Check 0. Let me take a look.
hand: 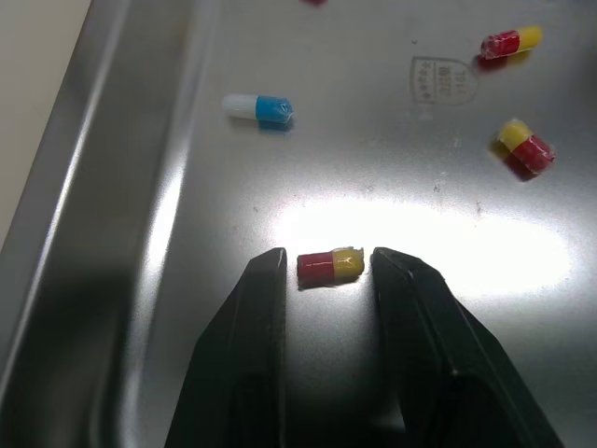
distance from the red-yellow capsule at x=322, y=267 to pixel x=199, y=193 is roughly 45mm
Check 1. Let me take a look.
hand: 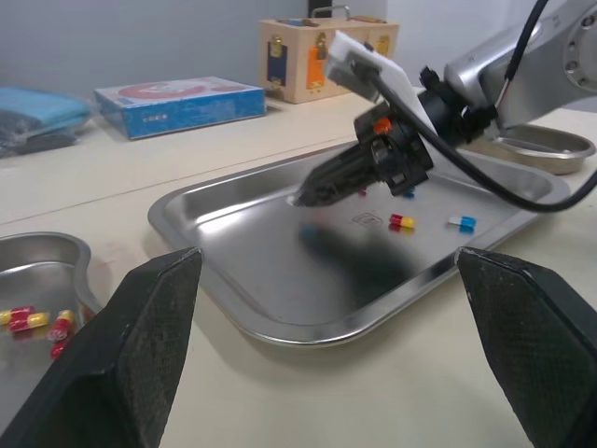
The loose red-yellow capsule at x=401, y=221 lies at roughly 289mm from the camera.
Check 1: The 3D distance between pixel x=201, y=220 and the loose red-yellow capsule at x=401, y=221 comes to 163mm.
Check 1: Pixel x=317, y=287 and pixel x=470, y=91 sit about 157mm from each other.
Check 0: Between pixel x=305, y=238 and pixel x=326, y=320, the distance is 24mm.
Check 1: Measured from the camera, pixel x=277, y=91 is 687mm away.
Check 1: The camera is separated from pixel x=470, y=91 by 232mm.
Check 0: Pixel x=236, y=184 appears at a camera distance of 115mm.
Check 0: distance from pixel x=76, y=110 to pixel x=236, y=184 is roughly 48mm
